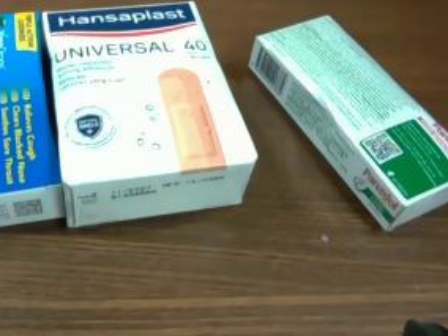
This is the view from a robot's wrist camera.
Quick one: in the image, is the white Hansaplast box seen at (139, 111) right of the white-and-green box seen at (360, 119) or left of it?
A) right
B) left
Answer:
B
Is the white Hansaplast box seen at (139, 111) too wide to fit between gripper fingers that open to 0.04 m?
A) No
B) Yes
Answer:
B
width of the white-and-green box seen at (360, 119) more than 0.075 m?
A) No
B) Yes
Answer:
A
